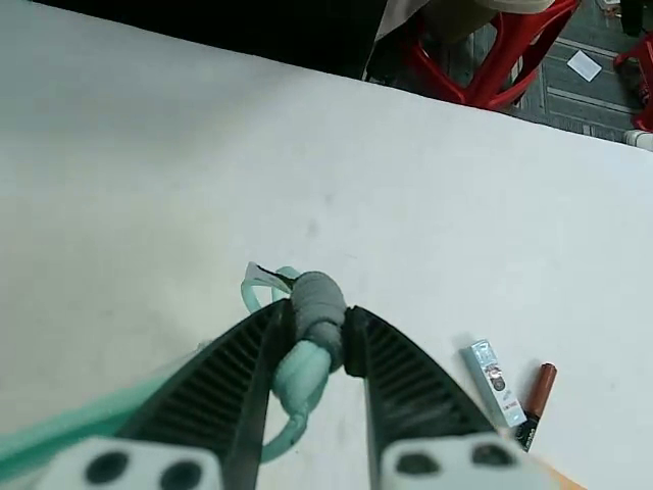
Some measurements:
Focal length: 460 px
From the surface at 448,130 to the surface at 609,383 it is 9.3 in.
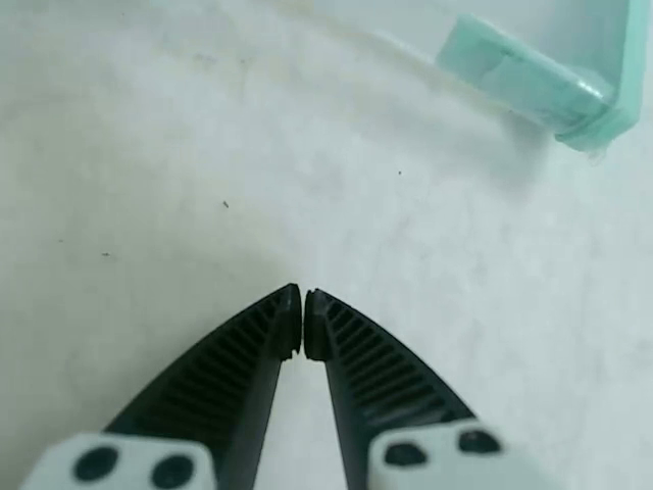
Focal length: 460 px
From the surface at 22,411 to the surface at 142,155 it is 3.6 in.
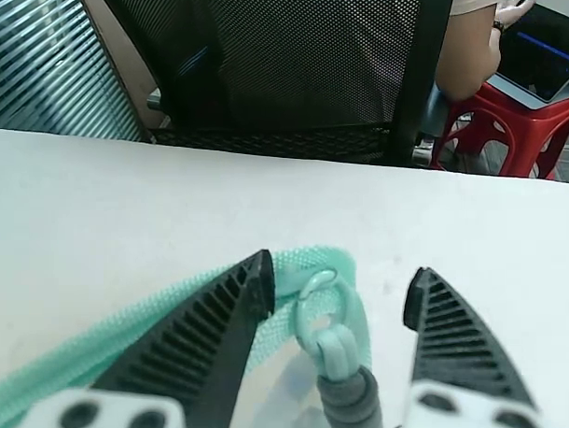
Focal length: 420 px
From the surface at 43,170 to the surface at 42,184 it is 0.5 in.
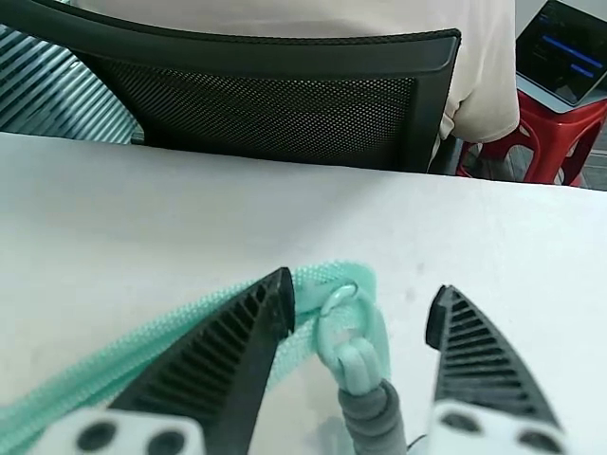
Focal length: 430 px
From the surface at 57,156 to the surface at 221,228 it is 5.9 in.
